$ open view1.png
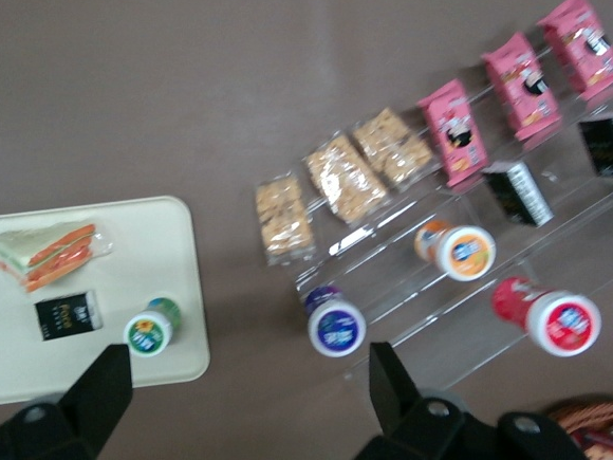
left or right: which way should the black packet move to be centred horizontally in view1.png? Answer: right
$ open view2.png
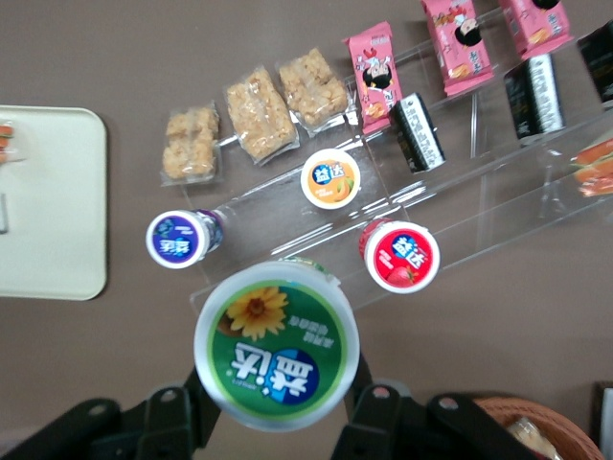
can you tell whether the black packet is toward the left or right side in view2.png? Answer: right
